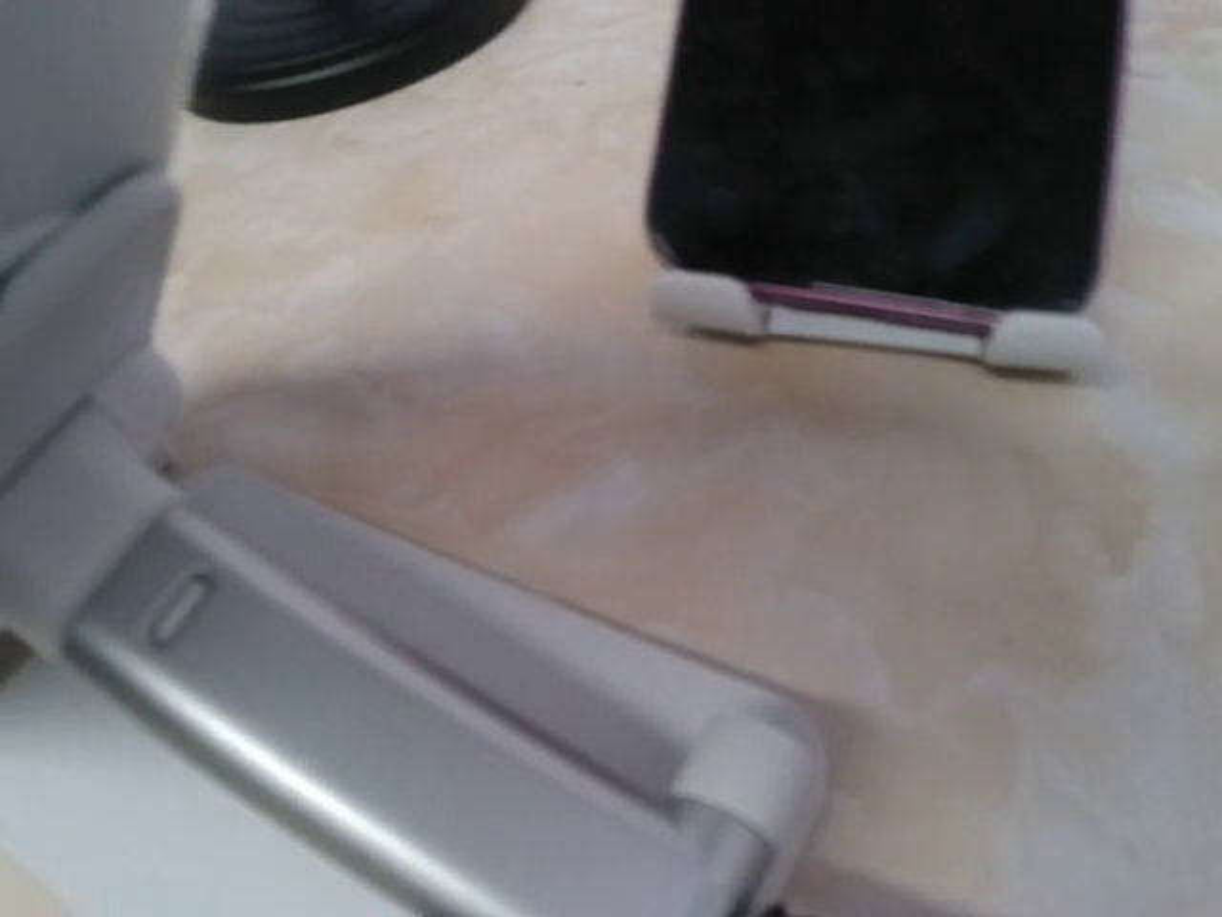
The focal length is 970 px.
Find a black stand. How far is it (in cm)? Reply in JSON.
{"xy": [281, 58], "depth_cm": 24.3}
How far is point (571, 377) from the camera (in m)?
0.16
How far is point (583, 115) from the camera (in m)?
0.22
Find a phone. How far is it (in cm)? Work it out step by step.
Location: (909, 151)
Opposite edges: (655, 156), (1110, 156)
Span in pixels = 1110 - 655 = 455 px
True span: about 6.9 cm
Distance = focal length * true span / span in pixels = 970 * 6.9 / 455 = 14.7 cm
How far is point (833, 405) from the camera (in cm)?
15.1
